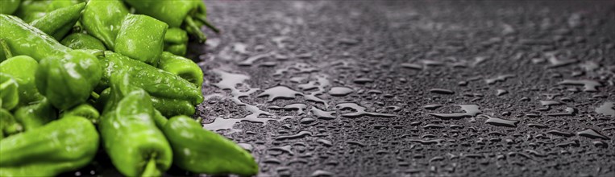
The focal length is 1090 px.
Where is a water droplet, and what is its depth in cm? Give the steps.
Position in the image: (458, 116)
Edges: (429, 114), (479, 109)
Apparent size = sqrt((479 - 429)**2 + (114 - 109)**2) = 50 px
True size ~ 2.9 cm
Depth = focal length * true size / apparent size = 1090 * 2.9 / 50 = 63.2 cm
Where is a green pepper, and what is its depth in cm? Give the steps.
Position in the image: (150, 79)
Edges: (101, 60), (202, 98)
Apparent size = sqrt((202 - 101)**2 + (98 - 60)**2) = 108 px
True size ~ 5.9 cm
Depth = focal length * true size / apparent size = 1090 * 5.9 / 108 = 59.5 cm
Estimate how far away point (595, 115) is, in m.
0.633
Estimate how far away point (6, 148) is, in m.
0.517
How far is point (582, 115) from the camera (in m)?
0.632
